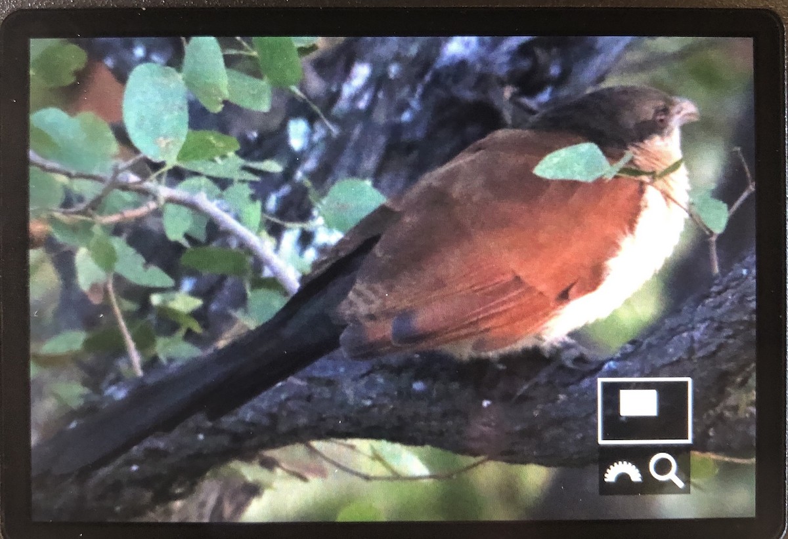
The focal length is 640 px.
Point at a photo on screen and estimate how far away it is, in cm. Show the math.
Position in the image: (393, 278)
Endpoints: (29, 283), (752, 278)
Size in the image = √((752 − 29)² + (283 − 278)²) = 723 px
Real size ≈ 6.8 cm
Distance = focal length × real size ÷ size in the image = 640 × 6.8 ÷ 723 = 6.0 cm
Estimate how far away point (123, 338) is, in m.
0.060
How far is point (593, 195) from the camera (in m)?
0.060
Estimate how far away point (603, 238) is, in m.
0.060
